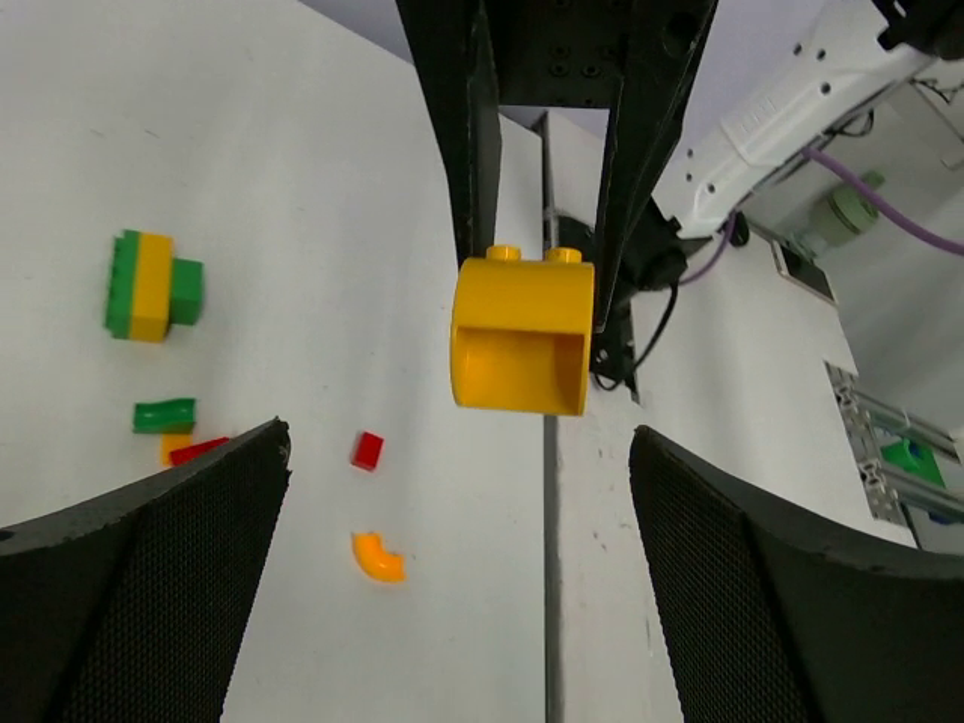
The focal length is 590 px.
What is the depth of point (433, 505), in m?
0.433
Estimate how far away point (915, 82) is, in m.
0.705
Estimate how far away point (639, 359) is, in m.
0.631
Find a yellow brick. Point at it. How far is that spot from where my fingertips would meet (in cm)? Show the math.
Where the fingertips would meet: pixel (456, 435), depth ≈ 14.9 cm
Yellow brick: pixel (155, 252), depth ≈ 37.7 cm
Forward = object depth − fingertip depth = 37.7 − 14.9 = 22.8 cm
Right of the fingertips ≈ -20.3 cm
Down from the fingertips ≈ -9.0 cm
Total distance = √(forward² + right² + down²) = √(22.8² + (-20.3)² + (-9.0)²) = 31.8 cm
